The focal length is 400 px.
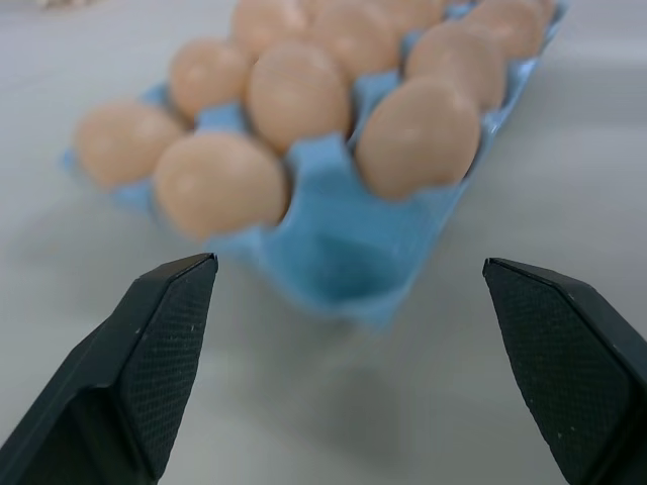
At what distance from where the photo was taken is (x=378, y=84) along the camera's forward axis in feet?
0.520

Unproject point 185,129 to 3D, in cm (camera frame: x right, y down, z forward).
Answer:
(-5.5, -4.6, 15.9)

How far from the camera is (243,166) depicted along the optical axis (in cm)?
12.4

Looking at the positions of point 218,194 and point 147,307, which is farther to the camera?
point 218,194

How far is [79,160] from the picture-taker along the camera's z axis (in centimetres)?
14.9

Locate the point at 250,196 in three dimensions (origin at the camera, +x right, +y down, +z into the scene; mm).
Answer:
(-22, -15, 123)

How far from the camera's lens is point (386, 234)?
0.129 metres

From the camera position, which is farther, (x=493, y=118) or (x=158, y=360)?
(x=493, y=118)

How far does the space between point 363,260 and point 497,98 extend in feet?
0.286

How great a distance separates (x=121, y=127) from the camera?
145mm

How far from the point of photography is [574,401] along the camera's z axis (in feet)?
0.220

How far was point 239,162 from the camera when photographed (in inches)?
4.88

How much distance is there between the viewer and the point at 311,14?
215 millimetres

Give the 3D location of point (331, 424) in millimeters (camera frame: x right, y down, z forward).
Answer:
(2, 50, 109)

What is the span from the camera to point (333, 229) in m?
0.134

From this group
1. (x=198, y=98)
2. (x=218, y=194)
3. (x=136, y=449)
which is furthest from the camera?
(x=198, y=98)

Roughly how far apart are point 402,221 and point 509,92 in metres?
0.088

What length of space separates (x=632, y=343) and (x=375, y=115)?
9.9cm

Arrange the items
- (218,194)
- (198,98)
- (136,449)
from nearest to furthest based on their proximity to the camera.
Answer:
(136,449) → (218,194) → (198,98)

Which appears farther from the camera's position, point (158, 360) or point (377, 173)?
point (377, 173)

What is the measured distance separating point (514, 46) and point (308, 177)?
0.392ft

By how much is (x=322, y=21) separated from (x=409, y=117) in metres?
0.078

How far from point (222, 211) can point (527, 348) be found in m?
0.088
